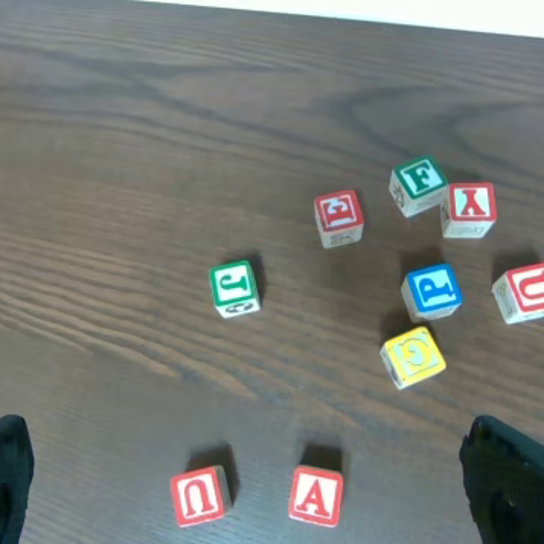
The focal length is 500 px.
What lateral offset separates the picture block at (x=339, y=217) from the gripper's fingertips? (in mm)
70 millimeters right or so.
Forward distance along the gripper's axis, fingertips to the picture block at (x=339, y=217)? (in mm)
About 270 millimeters along the axis.
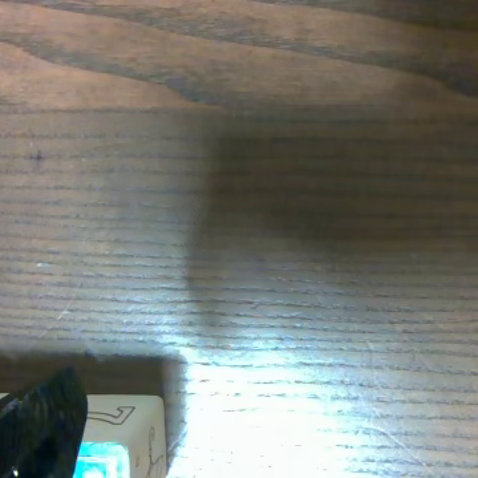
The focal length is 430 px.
What lateral offset separates the block at (x=122, y=450) from the gripper's fingertips? (in mm)
46 millimeters left or so.
Forward distance along the gripper's axis, fingertips to the block at (x=122, y=450)? (in mm)
About 10 millimeters along the axis.
